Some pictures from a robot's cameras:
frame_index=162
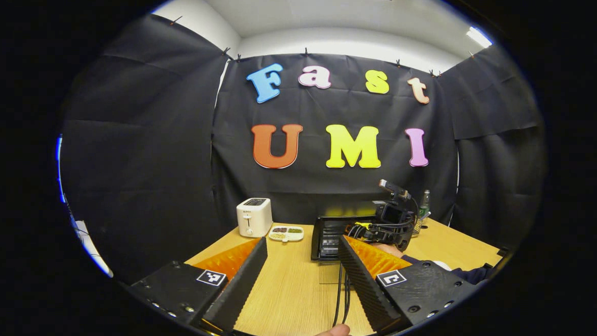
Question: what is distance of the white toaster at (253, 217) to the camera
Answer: 575 mm or so.

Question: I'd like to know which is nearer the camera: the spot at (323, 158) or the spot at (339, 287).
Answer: Closer: the spot at (339, 287)

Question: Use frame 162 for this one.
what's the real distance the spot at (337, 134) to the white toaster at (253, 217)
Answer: That's roughly 661 mm.

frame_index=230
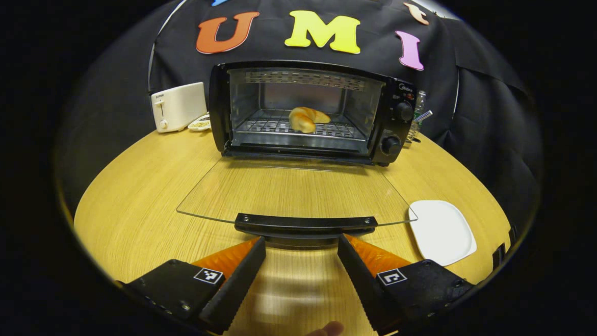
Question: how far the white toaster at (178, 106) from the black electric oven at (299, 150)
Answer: Approximately 385 mm.

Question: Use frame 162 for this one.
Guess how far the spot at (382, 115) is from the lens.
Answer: It's 886 mm away.

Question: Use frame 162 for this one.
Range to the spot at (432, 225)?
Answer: 546 mm from the camera.

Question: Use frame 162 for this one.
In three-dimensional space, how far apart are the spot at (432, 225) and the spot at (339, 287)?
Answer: Somewhere around 645 mm.

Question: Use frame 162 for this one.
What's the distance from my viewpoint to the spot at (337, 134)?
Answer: 893 mm, roughly.

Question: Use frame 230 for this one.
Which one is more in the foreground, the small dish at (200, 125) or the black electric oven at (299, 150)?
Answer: The black electric oven sits closer.

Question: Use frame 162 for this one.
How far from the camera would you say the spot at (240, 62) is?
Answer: Estimated at 936 mm.

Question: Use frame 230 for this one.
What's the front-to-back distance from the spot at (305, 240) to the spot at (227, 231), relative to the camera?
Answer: 21 mm more distance.

